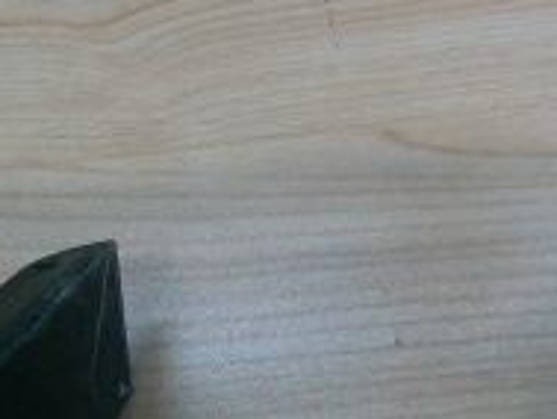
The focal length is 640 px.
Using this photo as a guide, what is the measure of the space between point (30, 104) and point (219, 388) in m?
0.07

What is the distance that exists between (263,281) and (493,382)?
0.133 feet

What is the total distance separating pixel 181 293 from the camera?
10.8 cm

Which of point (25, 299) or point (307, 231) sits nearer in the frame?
point (25, 299)

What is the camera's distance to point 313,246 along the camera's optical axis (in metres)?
0.11

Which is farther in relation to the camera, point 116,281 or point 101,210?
point 101,210

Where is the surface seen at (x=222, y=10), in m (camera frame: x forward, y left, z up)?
(0.140, 0.011, 0.042)

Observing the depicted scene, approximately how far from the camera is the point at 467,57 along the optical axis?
12.8 centimetres

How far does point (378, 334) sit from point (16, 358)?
0.06 m

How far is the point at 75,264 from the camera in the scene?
0.08 m

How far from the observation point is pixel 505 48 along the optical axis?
0.423 feet

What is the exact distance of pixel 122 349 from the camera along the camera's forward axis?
9.0 cm

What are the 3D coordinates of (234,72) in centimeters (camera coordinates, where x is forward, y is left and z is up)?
(13.1, 0.8, 2.7)

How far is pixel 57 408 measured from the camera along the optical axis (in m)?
0.07

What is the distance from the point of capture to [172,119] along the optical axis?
12.6 centimetres

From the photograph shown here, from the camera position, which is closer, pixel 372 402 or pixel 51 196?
pixel 372 402
